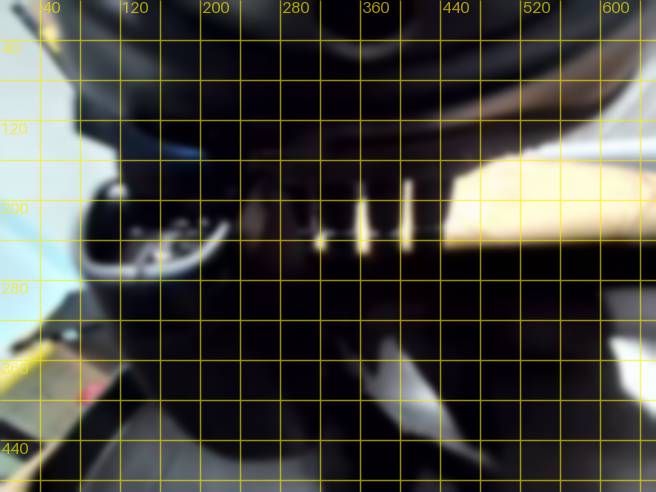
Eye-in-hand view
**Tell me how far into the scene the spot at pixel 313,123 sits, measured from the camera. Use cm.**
5.3 cm, roughly.

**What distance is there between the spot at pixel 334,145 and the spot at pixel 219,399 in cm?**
Approximately 5.4 cm.

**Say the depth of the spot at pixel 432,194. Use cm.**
It's about 10.2 cm away.

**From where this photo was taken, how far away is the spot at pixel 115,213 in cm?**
About 5.6 cm from the camera.

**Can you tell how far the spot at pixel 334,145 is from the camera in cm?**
Its depth is about 5.6 cm.

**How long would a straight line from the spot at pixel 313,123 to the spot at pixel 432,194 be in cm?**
Estimated: 6.0 cm.

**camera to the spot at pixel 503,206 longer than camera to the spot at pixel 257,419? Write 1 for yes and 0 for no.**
1

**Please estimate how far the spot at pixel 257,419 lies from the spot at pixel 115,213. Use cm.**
Looks like 5.0 cm.

